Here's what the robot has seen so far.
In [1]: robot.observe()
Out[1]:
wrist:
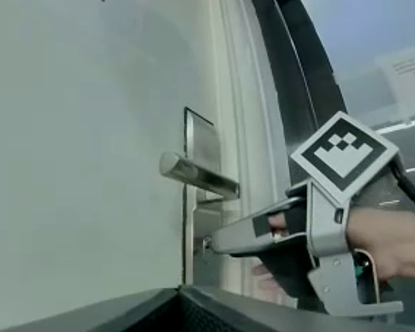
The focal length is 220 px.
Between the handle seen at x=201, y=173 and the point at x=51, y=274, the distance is 15 centimetres.
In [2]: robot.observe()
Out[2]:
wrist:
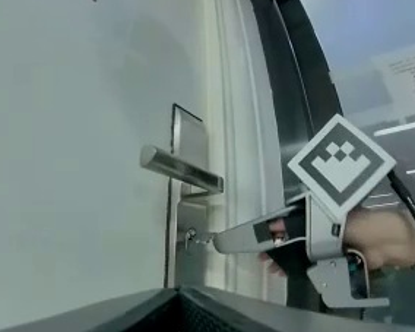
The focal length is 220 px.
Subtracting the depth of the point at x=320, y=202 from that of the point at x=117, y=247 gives 3 centimetres.
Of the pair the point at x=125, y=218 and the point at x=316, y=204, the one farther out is the point at x=125, y=218.
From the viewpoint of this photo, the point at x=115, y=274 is 20 centimetres away.
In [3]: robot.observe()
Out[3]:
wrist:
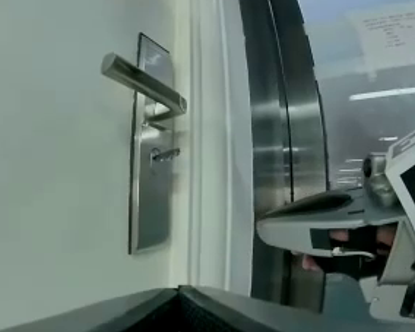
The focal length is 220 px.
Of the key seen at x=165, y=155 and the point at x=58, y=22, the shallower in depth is the point at x=58, y=22.
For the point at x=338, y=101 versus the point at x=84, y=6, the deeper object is the point at x=338, y=101.
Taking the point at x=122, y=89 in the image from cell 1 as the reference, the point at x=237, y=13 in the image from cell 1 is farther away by 31 centimetres.
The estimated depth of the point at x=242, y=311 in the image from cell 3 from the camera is 8 centimetres.
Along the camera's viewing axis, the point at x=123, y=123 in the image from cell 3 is 28 centimetres out.
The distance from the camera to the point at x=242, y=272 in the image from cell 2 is 32 centimetres.
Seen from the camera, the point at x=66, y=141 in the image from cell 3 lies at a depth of 21 centimetres.
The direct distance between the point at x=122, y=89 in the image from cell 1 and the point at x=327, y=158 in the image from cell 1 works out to 22 centimetres.
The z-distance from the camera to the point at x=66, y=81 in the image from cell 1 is 18 centimetres.
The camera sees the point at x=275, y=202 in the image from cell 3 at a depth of 59 centimetres.
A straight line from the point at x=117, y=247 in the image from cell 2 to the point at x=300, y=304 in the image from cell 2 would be 49 centimetres long.
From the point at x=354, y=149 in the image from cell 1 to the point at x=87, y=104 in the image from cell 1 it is 24 centimetres.
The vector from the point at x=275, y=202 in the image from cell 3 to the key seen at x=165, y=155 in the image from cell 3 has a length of 38 centimetres.
